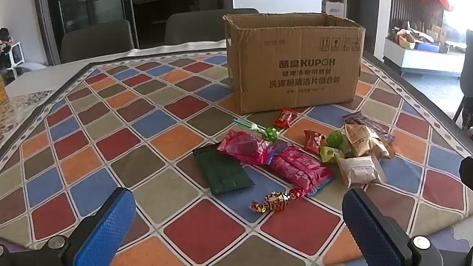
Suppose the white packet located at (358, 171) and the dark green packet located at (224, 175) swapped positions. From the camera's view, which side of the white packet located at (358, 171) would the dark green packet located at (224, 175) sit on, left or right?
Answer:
right
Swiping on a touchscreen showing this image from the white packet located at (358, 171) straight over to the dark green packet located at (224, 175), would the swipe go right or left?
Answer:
left
